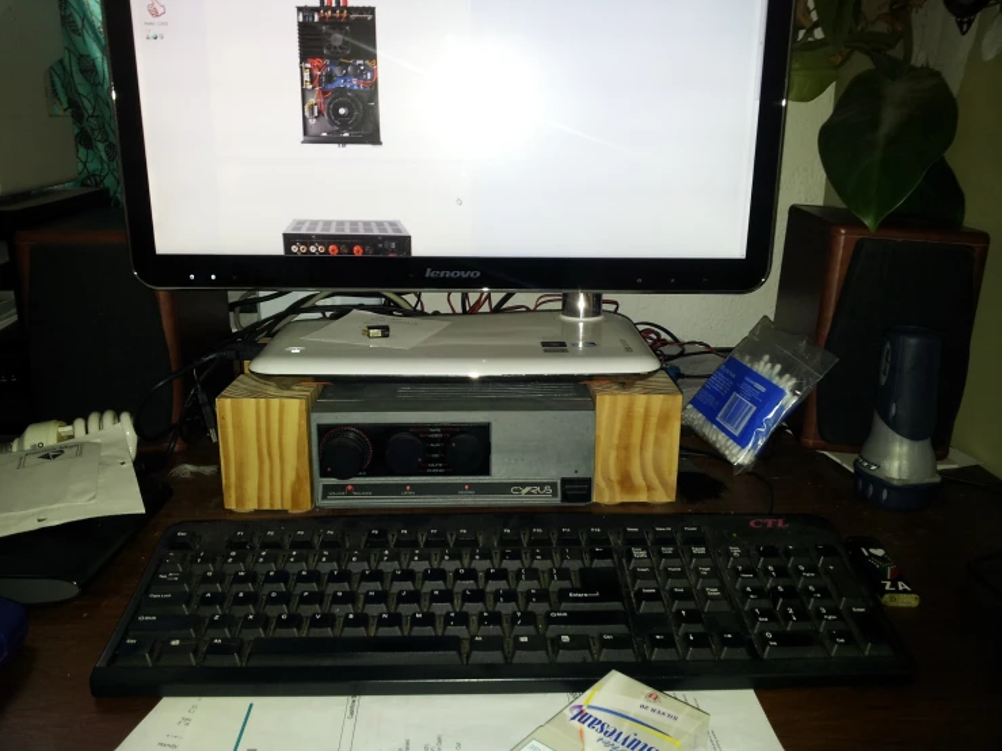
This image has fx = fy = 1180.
From where the camera stands, is the wooden block at x=266, y=443 or the black keyboard at x=498, y=609 closer?
Answer:
The black keyboard
Actual length of the black keyboard at x=498, y=609, please. (in cm)
Answer:
45.7 centimetres
Next: overall length of the spacebar key at x=355, y=650. (in cm)
Answer:
12.3 centimetres
Can you estimate how wide the wooden block at x=266, y=443 actually is (cm)?
Answer:
6.3 centimetres
Which is the more faraway one, the spacebar key at x=355, y=650 or the plastic packaging at x=755, y=391?
Answer:
The plastic packaging
What's the range from the camera to the silver and black cylindrical device at x=902, y=423 (cm)?
Answer:
86.8 centimetres
How much does the silver and black cylindrical device at x=902, y=423 measure along its longest side (cm)?
Answer:
13.6 centimetres
